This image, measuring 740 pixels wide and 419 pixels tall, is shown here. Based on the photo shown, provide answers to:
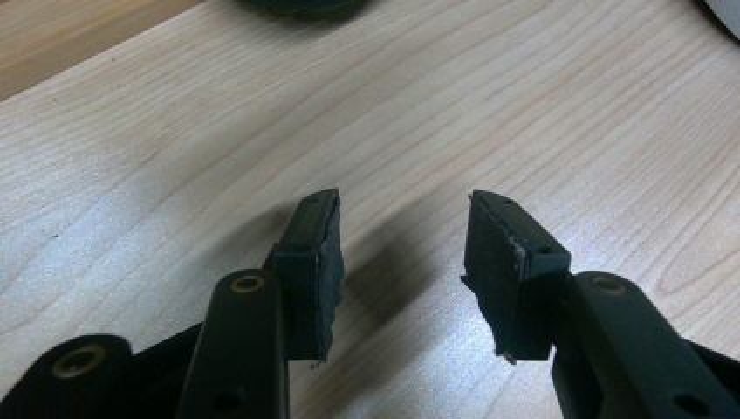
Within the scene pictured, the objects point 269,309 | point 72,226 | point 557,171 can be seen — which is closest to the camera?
point 269,309

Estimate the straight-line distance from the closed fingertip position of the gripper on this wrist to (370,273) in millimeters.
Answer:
17

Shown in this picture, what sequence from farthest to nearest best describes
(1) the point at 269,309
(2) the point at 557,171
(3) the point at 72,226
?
1. (2) the point at 557,171
2. (3) the point at 72,226
3. (1) the point at 269,309

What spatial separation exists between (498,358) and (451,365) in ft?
0.051

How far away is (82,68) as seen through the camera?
12.4 cm

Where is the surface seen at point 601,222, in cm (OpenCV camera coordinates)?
(8.2, 0.4, 13.3)

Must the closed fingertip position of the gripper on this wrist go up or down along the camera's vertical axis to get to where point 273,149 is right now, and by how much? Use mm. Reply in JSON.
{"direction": "up", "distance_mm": 28}

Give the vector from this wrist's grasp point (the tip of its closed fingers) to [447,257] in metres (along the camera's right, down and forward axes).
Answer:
(0.016, 0.008, 0.010)

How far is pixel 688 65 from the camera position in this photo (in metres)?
0.153

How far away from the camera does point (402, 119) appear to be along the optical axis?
133mm

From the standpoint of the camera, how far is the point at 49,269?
0.358 ft

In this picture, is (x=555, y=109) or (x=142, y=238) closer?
(x=142, y=238)

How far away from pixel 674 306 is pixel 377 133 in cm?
11.8

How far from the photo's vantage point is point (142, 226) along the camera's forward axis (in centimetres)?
11.5

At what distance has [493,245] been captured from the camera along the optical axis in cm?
8.4

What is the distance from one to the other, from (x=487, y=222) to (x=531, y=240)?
1.3 cm

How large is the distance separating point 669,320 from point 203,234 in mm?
157

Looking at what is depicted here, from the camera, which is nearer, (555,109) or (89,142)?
(89,142)

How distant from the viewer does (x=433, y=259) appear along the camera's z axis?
123 millimetres

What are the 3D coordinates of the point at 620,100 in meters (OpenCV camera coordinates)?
(0.097, -0.042, 0.146)

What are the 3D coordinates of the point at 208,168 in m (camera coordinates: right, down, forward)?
(-0.052, -0.013, 0.121)

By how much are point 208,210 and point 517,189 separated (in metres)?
0.103

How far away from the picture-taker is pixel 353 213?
0.124 metres

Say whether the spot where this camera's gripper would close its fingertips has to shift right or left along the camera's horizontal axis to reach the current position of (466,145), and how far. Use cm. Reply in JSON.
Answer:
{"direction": "right", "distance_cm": 2.5}

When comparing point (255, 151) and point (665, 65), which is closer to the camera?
point (255, 151)

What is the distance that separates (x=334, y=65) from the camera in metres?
0.135

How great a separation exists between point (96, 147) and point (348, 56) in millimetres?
88
